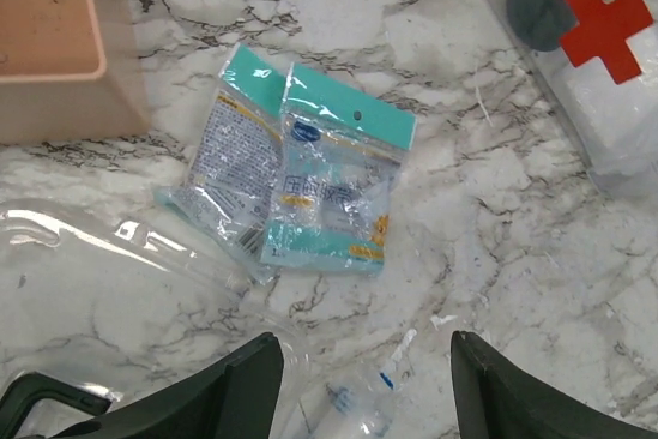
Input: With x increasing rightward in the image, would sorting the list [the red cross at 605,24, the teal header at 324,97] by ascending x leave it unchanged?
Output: No
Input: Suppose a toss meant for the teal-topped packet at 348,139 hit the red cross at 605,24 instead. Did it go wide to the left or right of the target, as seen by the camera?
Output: Right
